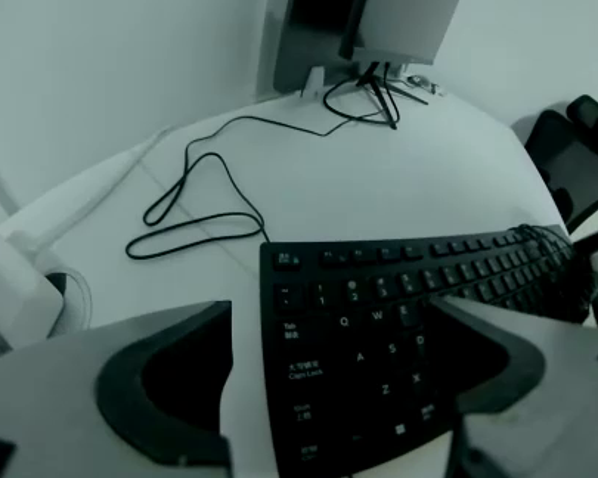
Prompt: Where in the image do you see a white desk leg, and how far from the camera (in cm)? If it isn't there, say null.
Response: null

Prompt: Out of the surface at (439, 241) and the keyboard near (368, 341), which one is the farther away? If it isn't there, say null.
Response: surface at (439, 241)

Prompt: From where this photo was taken, how far away is the surface at (485, 136)? In cm, please. A rough figure will do. Digits only.
Response: 45

